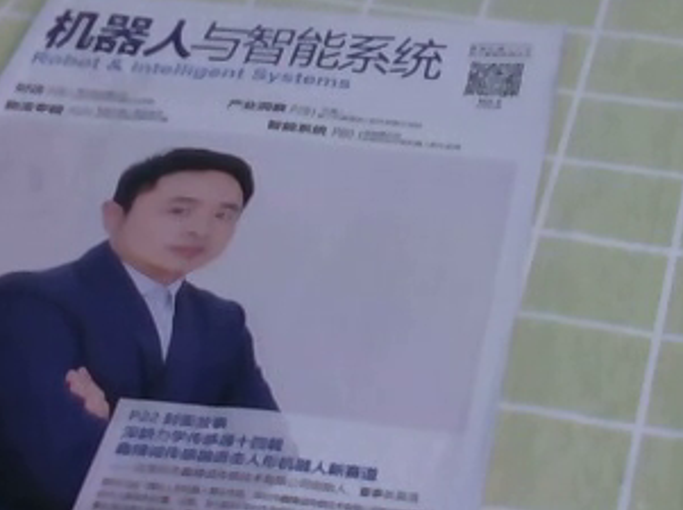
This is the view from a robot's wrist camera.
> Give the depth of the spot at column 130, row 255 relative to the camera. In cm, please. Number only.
48
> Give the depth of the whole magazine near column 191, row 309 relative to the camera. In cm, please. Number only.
46
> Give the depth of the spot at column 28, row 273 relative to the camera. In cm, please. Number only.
48
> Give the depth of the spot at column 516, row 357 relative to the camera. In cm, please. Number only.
43
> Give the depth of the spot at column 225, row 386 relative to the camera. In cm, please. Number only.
44
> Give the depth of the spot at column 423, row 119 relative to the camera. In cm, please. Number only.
52
